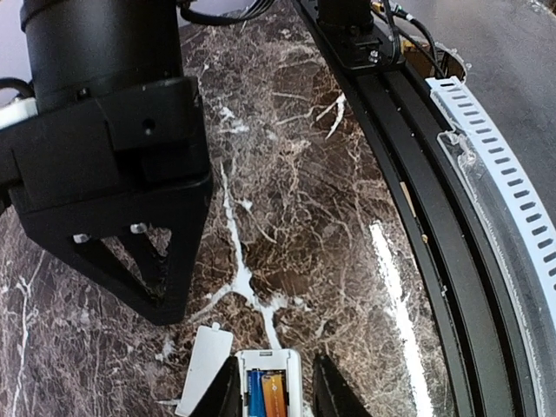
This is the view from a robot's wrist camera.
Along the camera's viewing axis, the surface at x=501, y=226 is 0.167 meters out.
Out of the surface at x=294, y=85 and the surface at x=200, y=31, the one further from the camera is the surface at x=200, y=31.
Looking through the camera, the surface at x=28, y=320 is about 0.198 meters away.
